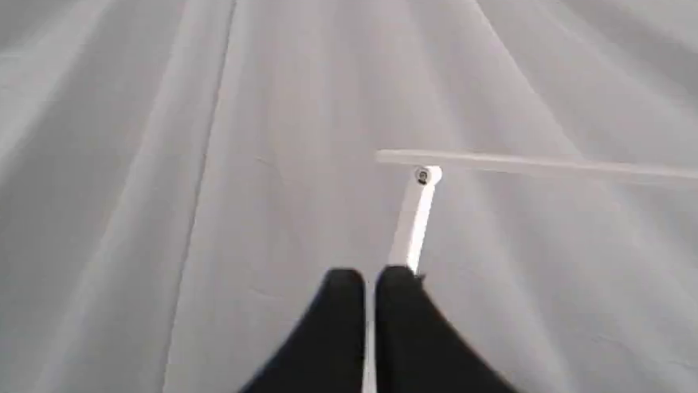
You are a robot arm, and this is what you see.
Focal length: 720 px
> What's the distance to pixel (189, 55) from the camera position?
Looks like 131.7 centimeters.
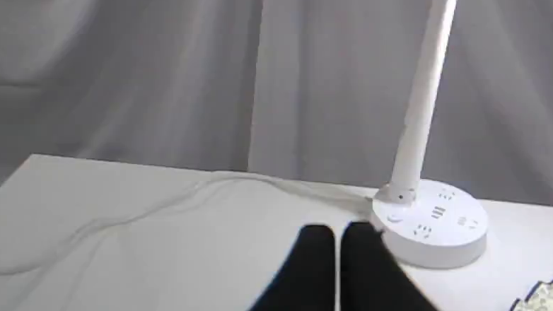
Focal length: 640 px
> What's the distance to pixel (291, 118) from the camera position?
Looks like 162.4 centimeters.
